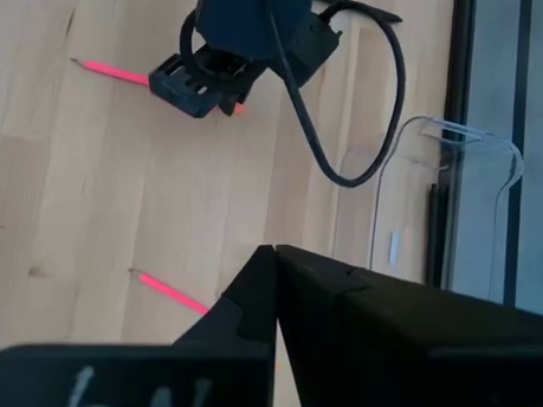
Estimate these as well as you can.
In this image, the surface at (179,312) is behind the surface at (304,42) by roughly 9.8 centimeters.
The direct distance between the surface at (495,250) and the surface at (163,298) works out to 47.2 centimeters.
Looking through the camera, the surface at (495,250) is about 58.5 centimeters away.
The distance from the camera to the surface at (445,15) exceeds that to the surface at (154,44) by 16.8 centimeters.
